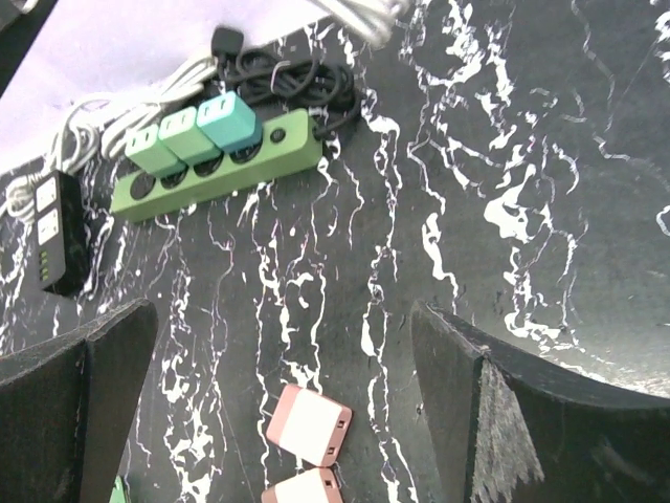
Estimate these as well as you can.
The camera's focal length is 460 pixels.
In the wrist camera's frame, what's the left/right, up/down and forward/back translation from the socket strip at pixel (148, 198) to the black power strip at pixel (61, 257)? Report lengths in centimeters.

10.9 centimetres to the left / 6.2 centimetres down / 3.1 centimetres forward.

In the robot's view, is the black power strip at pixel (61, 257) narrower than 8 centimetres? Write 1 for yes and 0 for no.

1

